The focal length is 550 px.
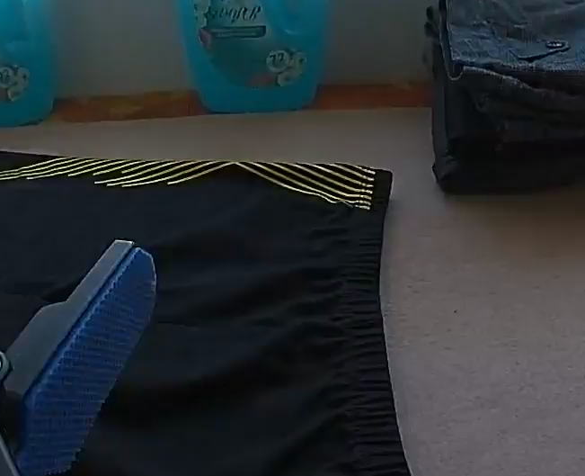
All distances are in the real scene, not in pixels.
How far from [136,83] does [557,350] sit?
0.553 m

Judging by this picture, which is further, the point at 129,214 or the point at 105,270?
the point at 129,214

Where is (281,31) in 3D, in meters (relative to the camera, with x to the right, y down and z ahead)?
(-0.014, -0.212, 0.548)

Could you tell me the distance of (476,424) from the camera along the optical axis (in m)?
0.282

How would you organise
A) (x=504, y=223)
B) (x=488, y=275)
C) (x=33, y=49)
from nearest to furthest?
(x=488, y=275) → (x=504, y=223) → (x=33, y=49)

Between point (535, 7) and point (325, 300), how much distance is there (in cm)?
38.6

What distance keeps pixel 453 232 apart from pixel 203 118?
0.998 feet

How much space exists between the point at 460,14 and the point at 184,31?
11.54 inches

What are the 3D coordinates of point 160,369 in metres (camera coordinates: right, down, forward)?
(-0.076, 0.078, 0.310)

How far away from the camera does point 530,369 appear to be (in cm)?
30.8

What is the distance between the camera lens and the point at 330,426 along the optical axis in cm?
27.7

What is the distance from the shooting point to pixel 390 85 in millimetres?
642

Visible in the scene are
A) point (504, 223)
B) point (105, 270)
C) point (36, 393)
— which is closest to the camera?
point (36, 393)

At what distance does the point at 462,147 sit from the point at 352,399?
23.9 cm

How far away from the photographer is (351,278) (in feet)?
1.202

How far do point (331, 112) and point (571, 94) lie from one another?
0.271 m

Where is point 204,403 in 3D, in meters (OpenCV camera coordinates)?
(-0.050, 0.093, 0.295)

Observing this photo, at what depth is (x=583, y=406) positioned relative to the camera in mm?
279

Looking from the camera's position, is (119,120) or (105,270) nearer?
(105,270)

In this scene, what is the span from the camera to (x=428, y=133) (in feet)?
1.781

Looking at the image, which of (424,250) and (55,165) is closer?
(424,250)

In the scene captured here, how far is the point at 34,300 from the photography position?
1.100 ft

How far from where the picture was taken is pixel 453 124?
0.436m
